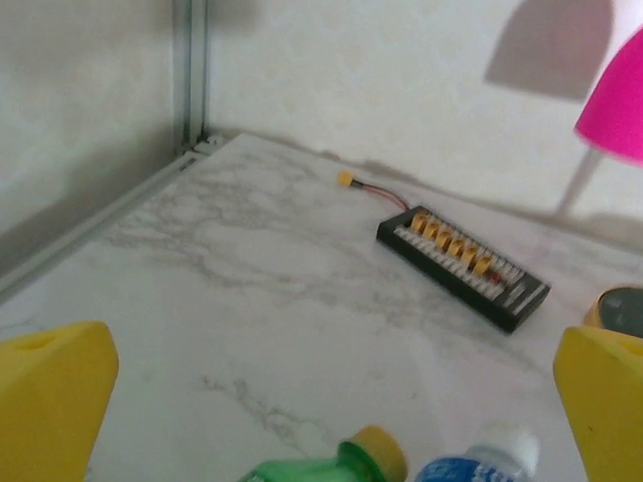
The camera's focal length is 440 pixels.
Do you know how far the fingertips are from the white cap at column 514, row 443 (centimetres)?
16.9 centimeters.

Give me the range from the camera to the yellowish cap at column 382, row 451. Give it in centimetres.
19.9 centimeters.

L/R offset to the yellowish cap at column 382, row 451 from the tips (centimetres)?
Right 2.2 centimeters.

